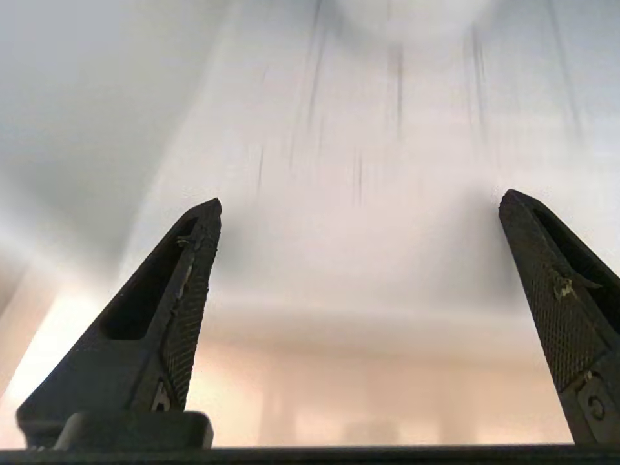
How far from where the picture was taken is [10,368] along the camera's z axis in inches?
6.49

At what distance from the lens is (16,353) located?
170 mm

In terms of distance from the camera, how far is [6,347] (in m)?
0.171

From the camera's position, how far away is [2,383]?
16.3cm

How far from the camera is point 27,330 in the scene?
171 mm
